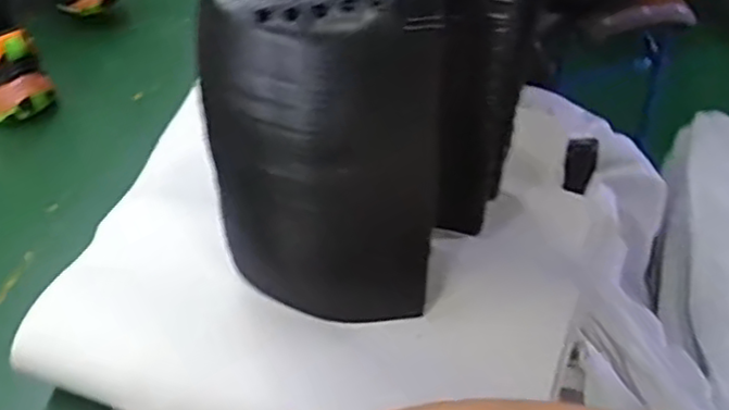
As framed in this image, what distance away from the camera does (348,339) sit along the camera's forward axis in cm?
53.4

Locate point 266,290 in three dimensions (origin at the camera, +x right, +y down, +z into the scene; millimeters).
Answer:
(-74, 64, 540)

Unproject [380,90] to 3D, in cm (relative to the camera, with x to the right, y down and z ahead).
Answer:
(0.9, -6.8, 42.8)

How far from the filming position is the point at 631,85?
1.49 m

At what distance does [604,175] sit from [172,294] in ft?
1.70

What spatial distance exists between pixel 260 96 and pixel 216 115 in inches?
1.67

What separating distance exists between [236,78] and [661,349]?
21.01 inches

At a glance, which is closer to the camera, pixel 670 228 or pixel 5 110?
pixel 5 110

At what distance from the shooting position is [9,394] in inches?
21.58

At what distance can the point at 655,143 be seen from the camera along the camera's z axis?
1.56 m

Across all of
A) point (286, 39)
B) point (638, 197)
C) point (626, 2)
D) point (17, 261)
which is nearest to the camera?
point (286, 39)

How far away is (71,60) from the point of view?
86.7cm

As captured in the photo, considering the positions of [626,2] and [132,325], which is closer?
[132,325]

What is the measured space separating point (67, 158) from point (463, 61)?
1.545 ft

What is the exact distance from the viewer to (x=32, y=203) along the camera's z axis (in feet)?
2.27

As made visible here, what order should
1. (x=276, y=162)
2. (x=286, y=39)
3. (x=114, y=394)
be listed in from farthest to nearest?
(x=114, y=394) → (x=276, y=162) → (x=286, y=39)

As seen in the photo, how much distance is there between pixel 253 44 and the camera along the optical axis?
0.41 meters

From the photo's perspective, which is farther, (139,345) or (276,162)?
(139,345)

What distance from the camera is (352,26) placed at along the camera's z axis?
39.7cm

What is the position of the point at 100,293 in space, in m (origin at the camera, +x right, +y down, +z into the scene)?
(-0.203, 0.068, 0.539)

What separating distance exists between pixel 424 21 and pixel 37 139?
0.53m

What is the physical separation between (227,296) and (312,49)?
22.6 cm

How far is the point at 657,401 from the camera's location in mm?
698
